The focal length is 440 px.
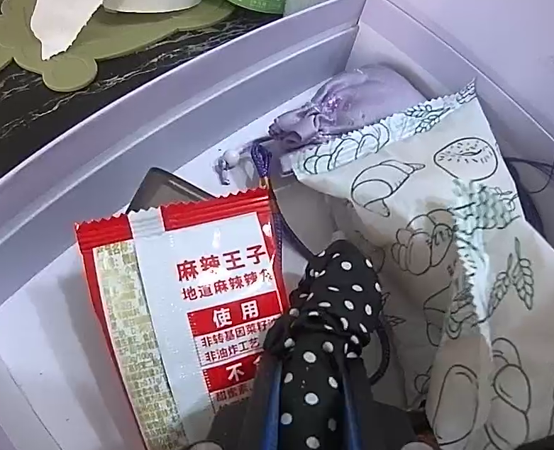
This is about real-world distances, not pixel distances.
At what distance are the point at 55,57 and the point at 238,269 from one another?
7.95 inches

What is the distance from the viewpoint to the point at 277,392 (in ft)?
0.331

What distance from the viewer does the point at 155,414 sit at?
12.2cm

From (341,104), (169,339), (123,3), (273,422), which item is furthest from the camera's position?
(123,3)

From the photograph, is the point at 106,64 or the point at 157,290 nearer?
the point at 157,290

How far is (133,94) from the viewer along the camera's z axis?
15.2cm

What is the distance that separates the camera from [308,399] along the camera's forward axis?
103 millimetres

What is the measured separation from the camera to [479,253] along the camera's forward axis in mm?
126

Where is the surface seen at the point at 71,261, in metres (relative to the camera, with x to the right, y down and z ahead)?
(-0.091, 0.015, 0.177)

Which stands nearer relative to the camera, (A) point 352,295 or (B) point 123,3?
(A) point 352,295

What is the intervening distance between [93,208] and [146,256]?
6.3cm

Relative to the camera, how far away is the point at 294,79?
0.702 ft

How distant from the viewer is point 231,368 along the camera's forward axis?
4.98 inches

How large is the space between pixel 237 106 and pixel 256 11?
0.329 ft

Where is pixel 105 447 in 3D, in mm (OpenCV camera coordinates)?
(-72, 88, 152)

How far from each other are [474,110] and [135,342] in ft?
0.486

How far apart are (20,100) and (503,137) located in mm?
268

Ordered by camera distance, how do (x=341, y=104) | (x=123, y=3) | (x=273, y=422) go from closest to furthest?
(x=273, y=422) < (x=341, y=104) < (x=123, y=3)

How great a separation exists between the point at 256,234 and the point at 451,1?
0.144 m

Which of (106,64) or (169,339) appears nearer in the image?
(169,339)

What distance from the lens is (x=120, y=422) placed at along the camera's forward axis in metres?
0.156

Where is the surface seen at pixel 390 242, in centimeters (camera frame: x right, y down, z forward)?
(3.7, 0.5, 14.1)

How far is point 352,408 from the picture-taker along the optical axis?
92 millimetres
